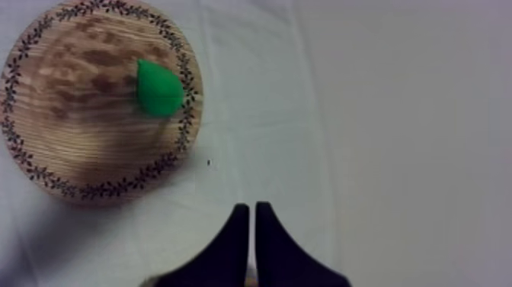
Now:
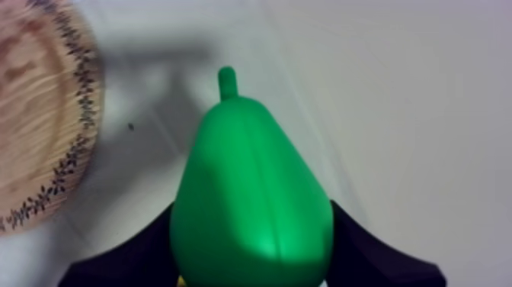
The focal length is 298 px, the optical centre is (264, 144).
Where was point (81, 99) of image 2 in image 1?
[181, 127]
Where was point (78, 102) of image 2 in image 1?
[178, 128]
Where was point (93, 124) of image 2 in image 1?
[184, 149]
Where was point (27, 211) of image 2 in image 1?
[103, 191]
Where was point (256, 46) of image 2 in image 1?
[308, 137]
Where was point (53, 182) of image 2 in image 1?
[136, 178]
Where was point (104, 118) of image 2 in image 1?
[192, 148]
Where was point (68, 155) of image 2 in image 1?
[156, 163]
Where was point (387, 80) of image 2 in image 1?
[393, 188]
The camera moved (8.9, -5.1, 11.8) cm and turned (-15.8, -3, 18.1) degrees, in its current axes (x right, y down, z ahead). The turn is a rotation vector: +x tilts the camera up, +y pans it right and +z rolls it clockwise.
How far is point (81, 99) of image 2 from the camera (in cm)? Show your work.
In image 1: (181, 127)
Lens distortion: too large to triangulate
Depth by eye ~ 28.3 cm
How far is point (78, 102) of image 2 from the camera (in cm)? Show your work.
In image 1: (178, 128)
Lens distortion: too large to triangulate
Depth by eye ~ 28.3 cm
